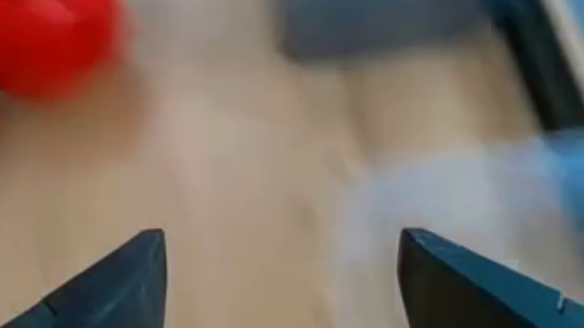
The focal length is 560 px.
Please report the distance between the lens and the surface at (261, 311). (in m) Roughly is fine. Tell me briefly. Looks like 0.25 metres.
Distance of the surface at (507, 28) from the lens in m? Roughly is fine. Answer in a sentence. It's about 0.32 metres away.
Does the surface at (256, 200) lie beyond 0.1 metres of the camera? Yes
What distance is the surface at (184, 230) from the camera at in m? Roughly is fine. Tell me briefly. Maybe 0.26 metres.
